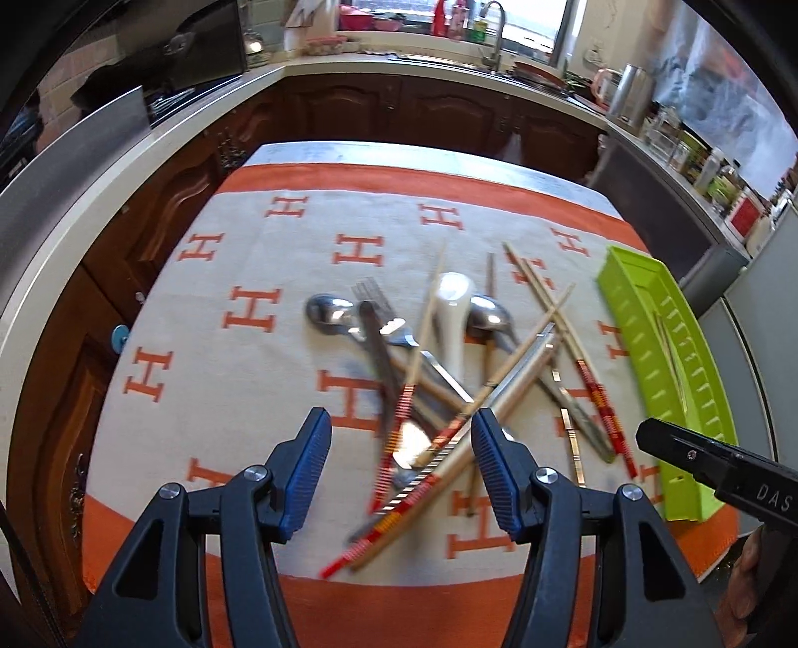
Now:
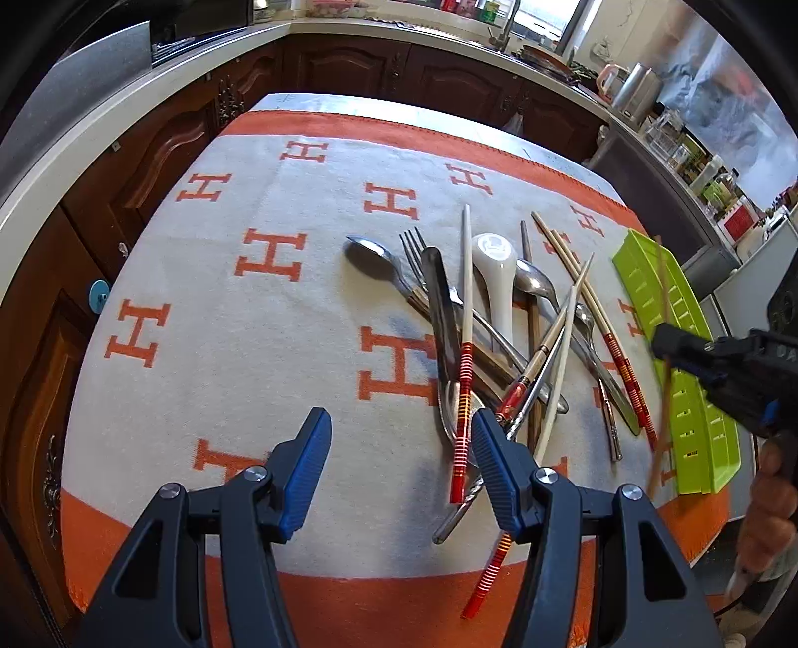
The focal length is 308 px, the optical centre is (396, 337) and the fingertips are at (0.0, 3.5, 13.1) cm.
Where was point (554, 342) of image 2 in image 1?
[505, 375]
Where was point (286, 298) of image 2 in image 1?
[261, 347]
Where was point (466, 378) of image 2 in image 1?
[404, 415]
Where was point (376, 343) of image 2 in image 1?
[331, 384]
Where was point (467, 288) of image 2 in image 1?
[422, 329]
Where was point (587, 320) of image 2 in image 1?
[553, 349]
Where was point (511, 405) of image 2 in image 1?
[448, 437]
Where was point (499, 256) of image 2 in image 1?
[452, 296]
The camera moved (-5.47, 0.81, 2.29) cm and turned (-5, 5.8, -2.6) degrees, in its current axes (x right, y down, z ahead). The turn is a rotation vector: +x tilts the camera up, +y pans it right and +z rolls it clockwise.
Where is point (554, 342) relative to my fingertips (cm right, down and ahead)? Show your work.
Same point in image 1: (505, 375)
Lens distortion: too large to triangulate
Estimated depth ≈ 19.3 cm
Right of the camera ≈ 10.9 cm
Down from the camera ≈ 0.4 cm
Offset = (right, down, depth) - fingertips = (10.9, 0.4, 19.3) - (0.0, 3.5, 13.1) = (10.9, -3.1, 6.2) cm
Between the fingers? no
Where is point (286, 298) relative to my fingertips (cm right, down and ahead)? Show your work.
Same point in image 1: (261, 347)
Lens distortion: too large to triangulate
Estimated depth ≈ 18.1 cm
Right of the camera ≈ -6.8 cm
Down from the camera ≈ -2.4 cm
Offset = (right, down, depth) - fingertips = (-6.8, -2.4, 18.1) - (0.0, 3.5, 13.1) = (-6.8, -5.9, 5.0) cm
Between the fingers? no
